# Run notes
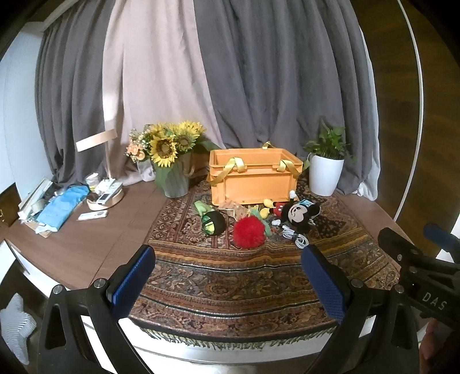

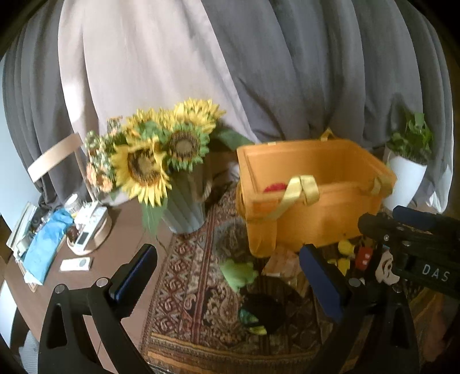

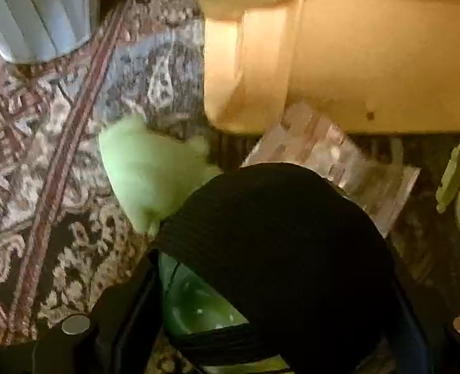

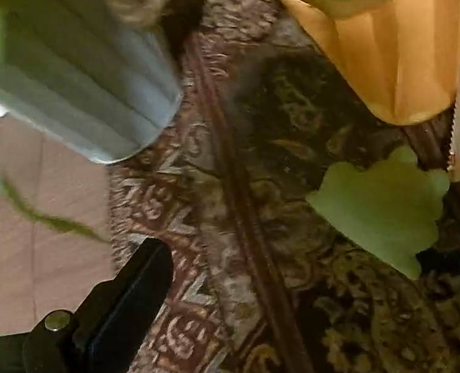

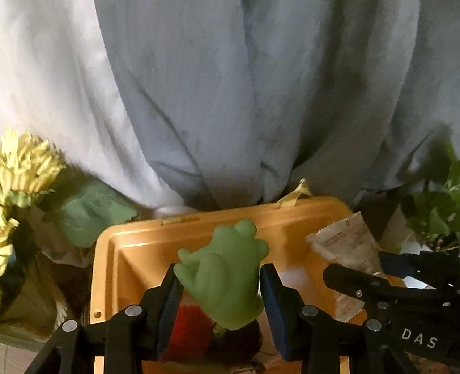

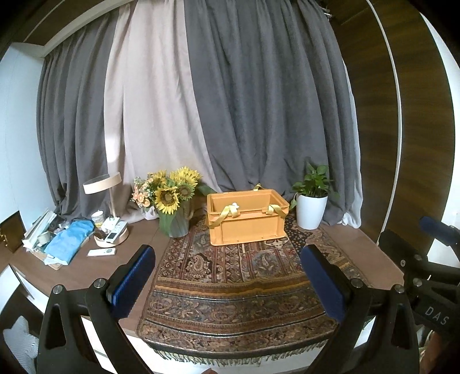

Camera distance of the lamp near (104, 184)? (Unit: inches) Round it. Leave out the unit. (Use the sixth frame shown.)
22
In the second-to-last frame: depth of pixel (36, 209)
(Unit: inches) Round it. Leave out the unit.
6
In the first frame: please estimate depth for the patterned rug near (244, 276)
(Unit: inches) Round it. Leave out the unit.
13
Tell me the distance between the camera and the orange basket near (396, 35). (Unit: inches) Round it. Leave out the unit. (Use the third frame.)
7
